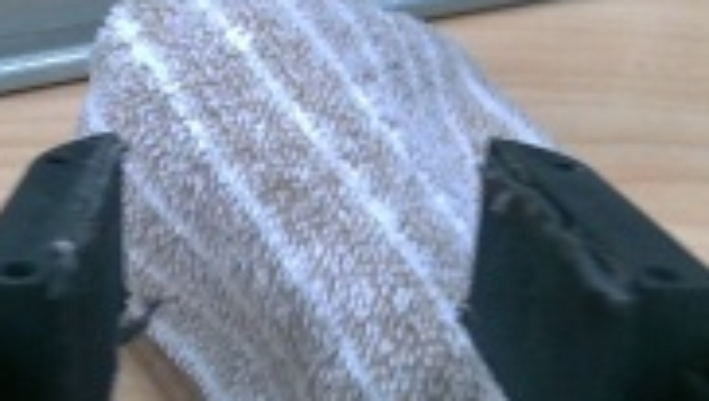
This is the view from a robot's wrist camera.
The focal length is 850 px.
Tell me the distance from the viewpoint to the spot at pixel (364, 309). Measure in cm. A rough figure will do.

10 centimeters.

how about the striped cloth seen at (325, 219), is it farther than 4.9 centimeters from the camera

yes

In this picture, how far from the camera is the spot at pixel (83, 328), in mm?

About 74 millimeters.

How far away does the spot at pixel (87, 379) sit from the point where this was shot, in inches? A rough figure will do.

3 inches, roughly.

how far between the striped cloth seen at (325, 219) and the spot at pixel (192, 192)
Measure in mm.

It comes to 23 millimeters.

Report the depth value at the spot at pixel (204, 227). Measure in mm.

119 millimeters from the camera.

